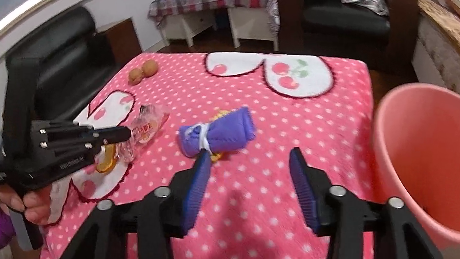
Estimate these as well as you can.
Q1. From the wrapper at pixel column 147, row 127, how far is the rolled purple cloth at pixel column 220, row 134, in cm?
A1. Around 9.9 cm

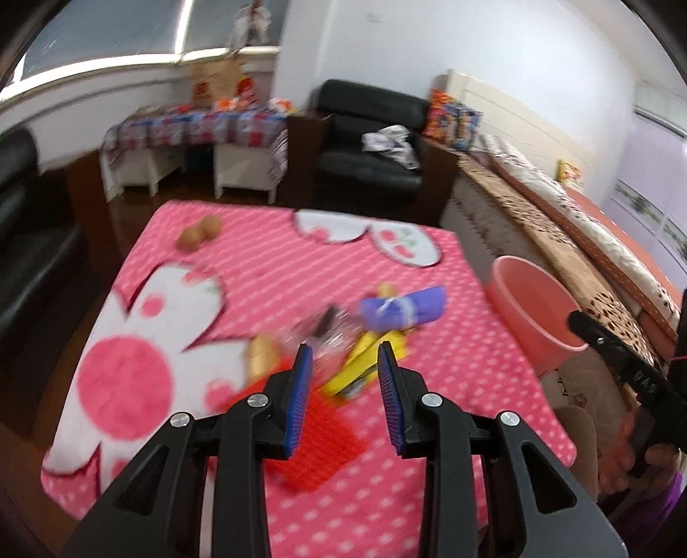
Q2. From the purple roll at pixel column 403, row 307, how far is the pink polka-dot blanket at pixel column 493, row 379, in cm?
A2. Around 13.8 cm

